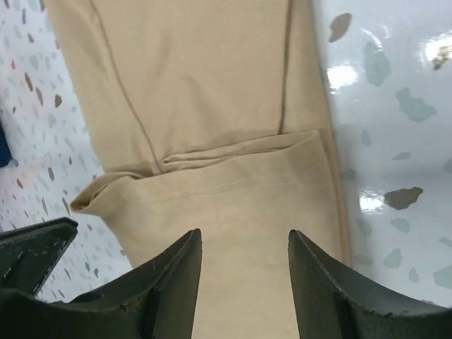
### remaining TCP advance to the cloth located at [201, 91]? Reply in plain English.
112 mm or so.

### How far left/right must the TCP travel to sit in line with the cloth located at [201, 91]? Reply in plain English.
That's 29 mm to the left.

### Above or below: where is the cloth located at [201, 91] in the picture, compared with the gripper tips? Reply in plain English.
In the picture, the cloth located at [201, 91] is above the gripper tips.

